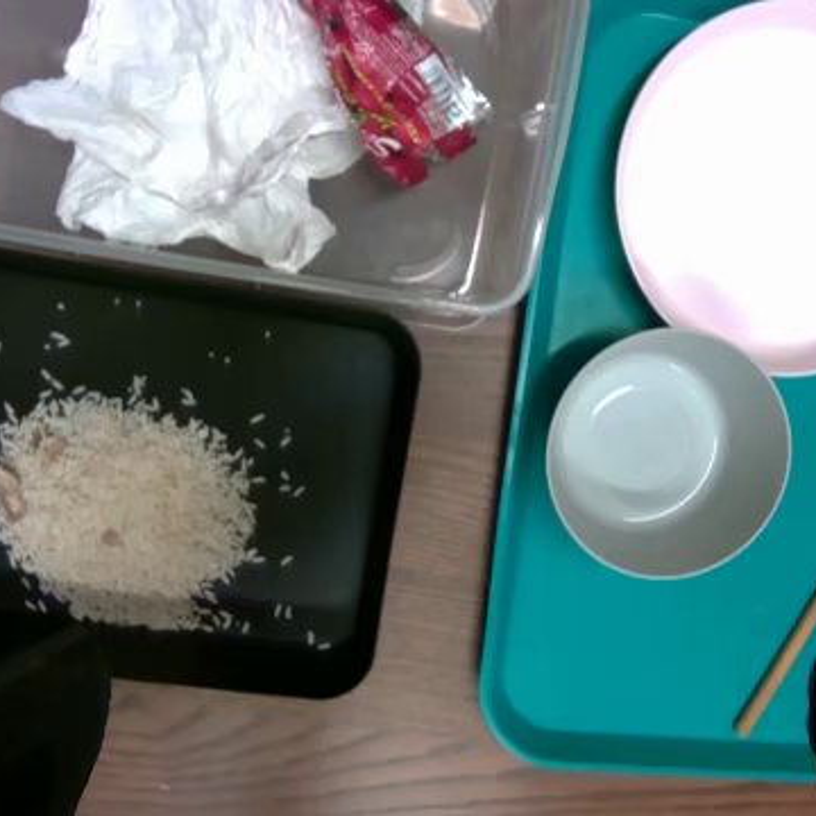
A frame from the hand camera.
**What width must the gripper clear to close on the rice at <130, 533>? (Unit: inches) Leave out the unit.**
4

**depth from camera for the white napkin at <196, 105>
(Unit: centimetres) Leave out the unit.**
33

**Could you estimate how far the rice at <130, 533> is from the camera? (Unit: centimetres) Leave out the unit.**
37

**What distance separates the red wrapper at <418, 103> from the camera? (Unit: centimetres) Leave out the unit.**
34

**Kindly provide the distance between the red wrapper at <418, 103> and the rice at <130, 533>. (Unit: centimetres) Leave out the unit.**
25

